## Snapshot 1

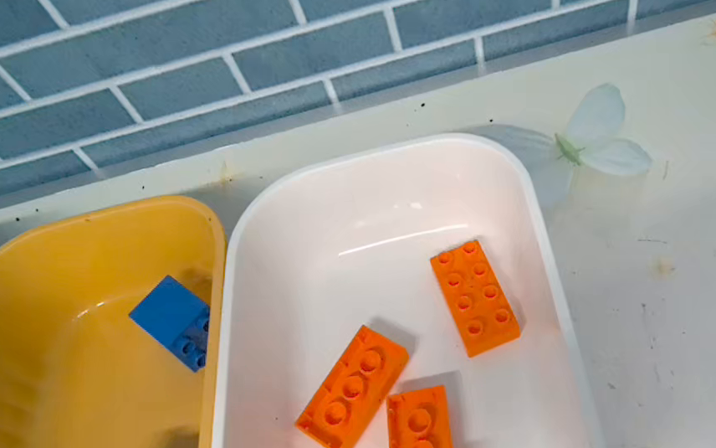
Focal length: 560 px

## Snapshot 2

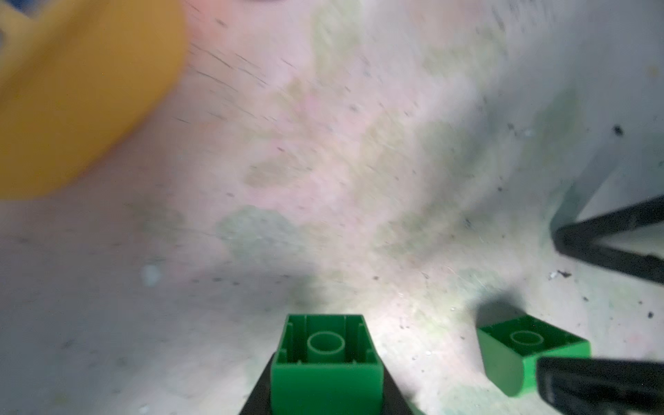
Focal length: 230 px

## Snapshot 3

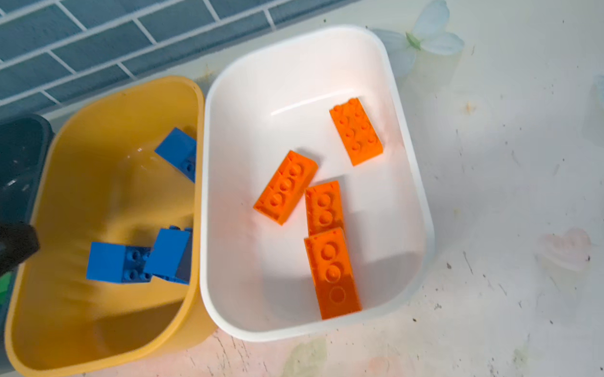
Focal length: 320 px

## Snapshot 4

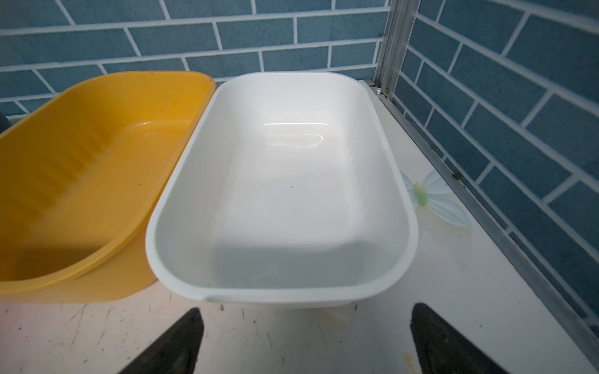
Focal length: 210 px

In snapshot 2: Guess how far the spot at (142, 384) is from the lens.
13.0cm.
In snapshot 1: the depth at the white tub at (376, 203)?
35.1cm.
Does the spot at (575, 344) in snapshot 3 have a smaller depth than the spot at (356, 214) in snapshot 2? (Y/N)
N.
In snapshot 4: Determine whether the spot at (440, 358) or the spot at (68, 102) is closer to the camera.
The spot at (440, 358).
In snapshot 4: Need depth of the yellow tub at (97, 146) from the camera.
25.3cm.
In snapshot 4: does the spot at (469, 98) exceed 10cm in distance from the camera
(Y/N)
Y.
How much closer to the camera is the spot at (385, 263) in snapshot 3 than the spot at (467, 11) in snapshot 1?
19.0cm.
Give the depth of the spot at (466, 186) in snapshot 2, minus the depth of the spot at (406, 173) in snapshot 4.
-11.8cm.
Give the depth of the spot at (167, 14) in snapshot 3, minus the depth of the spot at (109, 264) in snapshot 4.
34.0cm.
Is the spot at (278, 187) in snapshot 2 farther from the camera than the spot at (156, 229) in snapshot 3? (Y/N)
N.
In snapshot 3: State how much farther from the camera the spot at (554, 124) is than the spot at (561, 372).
8.1cm.
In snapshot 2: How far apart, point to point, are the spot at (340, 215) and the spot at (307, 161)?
3.4cm.
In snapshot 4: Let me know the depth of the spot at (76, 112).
23.4cm.
